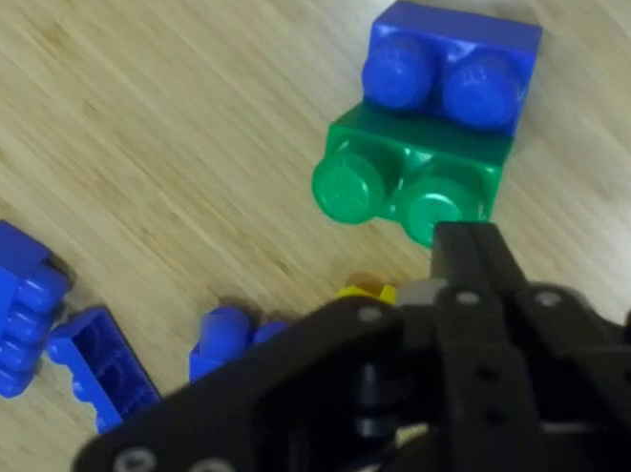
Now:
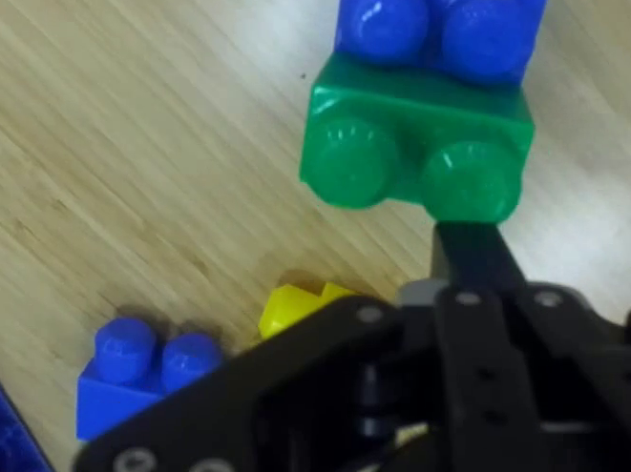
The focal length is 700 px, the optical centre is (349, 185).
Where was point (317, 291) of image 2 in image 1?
[376, 291]
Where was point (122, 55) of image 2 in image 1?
[216, 102]
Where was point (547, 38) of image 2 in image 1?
[560, 87]
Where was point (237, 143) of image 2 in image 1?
[307, 171]
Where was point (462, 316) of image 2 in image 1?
on the gripper
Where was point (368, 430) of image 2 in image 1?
on the gripper
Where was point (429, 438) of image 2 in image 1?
on the gripper
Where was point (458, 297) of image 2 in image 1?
on the gripper
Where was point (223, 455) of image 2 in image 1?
on the gripper
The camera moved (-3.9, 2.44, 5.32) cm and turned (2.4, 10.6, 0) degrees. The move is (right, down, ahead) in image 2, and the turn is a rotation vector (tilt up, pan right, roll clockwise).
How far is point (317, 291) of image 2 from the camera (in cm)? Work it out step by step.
Match in image 1: (376, 291)
Lens distortion: small
Without the rotation = (376, 291) rotated by (-2.4, -10.6, 0) degrees = (245, 323)
Shift in x = 245 - 317 = -72 px
Pixels from centre = 245 - 349 = -104 px
Depth = (focal length * move right - pixels from centre * move ahead) / shift = (700 * (-3.9) - (-104) * 5.32) / (-72) = (-2730 - (-553.28)) / (-72) = -2176.72 / (-72) = 30.2 cm
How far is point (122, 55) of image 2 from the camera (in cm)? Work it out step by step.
Match in image 1: (216, 102)
Lens distortion: small
Without the rotation = (216, 102) rotated by (-2.4, -10.6, 0) degrees = (76, 128)
Shift in y = 128 - 55 = 73 px
Pixels from centre = 128 - 185 = -57 px
Depth = (focal length * move down - pixels from centre * move ahead) / shift = (700 * 2.44 - (-57) * 5.32) / 73 = (1708 - (-303.24)) / 73 = 2011.24 / 73 = 27.6 cm
